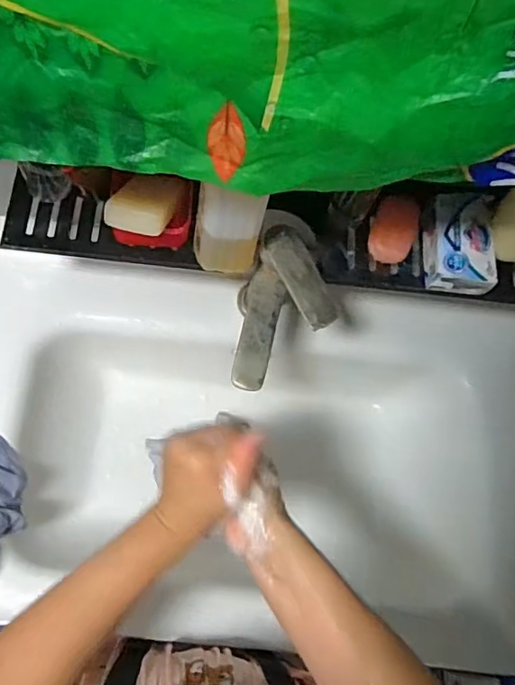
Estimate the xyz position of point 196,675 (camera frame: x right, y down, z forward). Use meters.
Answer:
(-0.058, 0.315, 0.457)

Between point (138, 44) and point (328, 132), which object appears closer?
point (138, 44)

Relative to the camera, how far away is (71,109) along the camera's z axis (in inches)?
12.95

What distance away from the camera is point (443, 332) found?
0.726 m

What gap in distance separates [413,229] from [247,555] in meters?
0.397

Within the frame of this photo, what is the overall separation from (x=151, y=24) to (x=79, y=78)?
0.057 metres

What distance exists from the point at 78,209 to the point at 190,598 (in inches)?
18.92

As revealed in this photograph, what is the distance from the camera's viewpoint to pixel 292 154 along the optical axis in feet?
1.149

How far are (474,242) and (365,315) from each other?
0.192m

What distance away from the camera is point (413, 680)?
35.8 cm

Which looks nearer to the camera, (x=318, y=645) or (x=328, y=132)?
(x=328, y=132)

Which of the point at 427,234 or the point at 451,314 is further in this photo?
the point at 451,314

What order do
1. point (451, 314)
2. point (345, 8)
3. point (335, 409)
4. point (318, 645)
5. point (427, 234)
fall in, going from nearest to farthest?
point (345, 8), point (318, 645), point (427, 234), point (451, 314), point (335, 409)

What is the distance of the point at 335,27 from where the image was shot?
279 mm

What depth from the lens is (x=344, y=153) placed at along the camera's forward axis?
34.7cm

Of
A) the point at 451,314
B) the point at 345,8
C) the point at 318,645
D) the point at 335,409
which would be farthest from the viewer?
the point at 335,409

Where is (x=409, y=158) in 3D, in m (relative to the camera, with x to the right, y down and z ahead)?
(0.091, -0.111, 0.350)

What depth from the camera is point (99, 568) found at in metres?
0.377

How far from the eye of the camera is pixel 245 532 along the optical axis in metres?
0.406

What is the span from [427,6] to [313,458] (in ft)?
2.140

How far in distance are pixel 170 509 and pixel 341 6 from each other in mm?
332

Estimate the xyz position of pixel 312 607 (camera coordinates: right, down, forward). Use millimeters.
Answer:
(41, 203, 387)

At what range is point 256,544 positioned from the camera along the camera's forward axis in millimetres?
400
